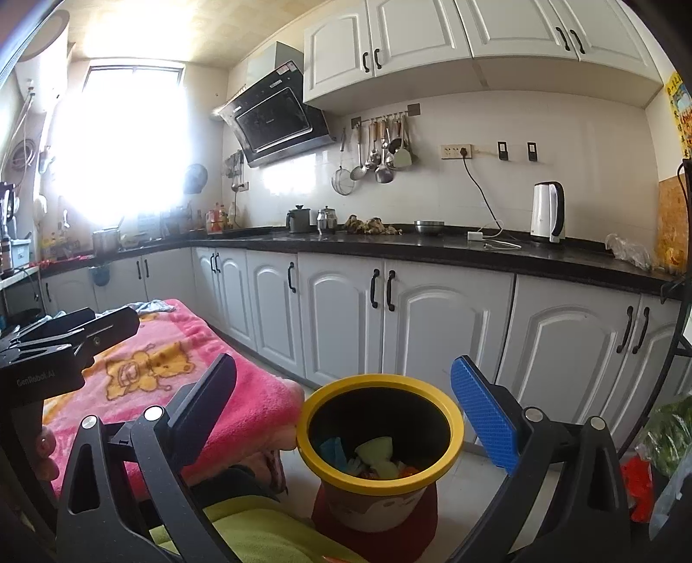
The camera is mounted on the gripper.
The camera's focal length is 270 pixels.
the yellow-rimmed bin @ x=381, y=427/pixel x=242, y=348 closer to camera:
the yellow-rimmed bin @ x=381, y=427
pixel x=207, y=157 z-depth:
224.3 centimeters
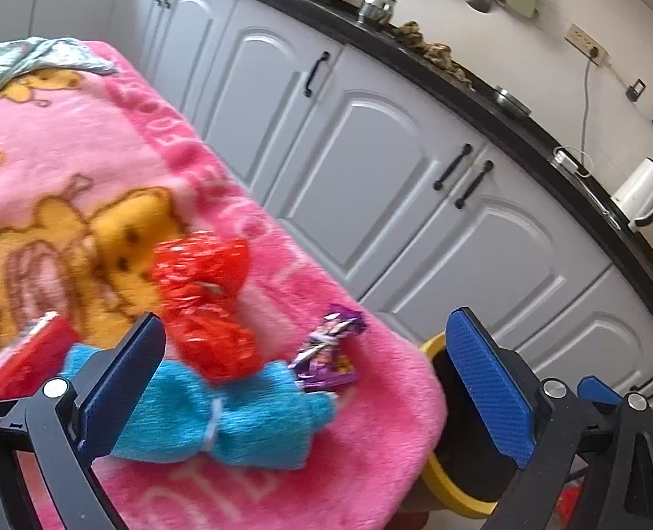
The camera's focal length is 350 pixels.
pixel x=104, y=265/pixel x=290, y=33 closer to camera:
pixel x=104, y=265
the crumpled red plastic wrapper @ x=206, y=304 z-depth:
21.6 centimeters
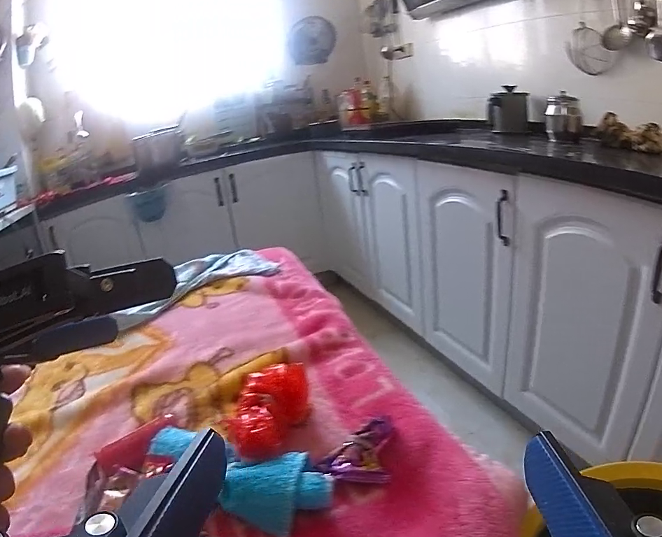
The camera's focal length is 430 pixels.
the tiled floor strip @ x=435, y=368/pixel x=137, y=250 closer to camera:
the tiled floor strip @ x=435, y=368
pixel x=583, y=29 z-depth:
102.6 centimeters
